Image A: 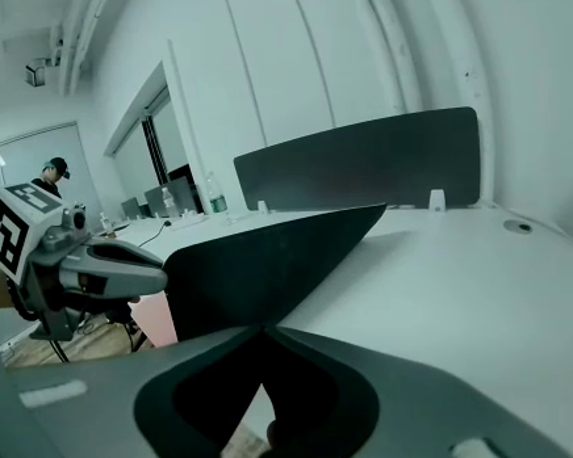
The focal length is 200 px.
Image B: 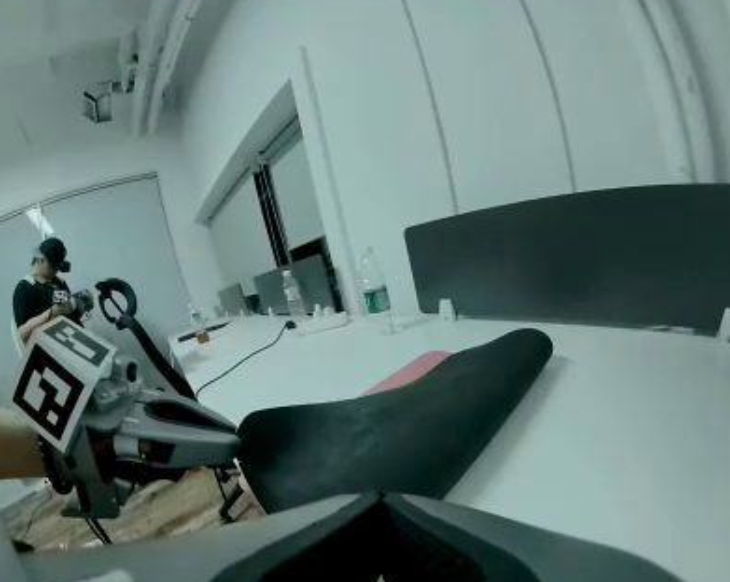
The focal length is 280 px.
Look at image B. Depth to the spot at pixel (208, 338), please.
55.2 inches

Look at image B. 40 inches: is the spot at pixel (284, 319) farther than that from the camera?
yes

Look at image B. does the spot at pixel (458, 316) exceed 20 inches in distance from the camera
yes

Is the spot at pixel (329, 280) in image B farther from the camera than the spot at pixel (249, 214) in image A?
yes

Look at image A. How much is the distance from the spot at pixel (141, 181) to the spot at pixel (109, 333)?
63.4 inches

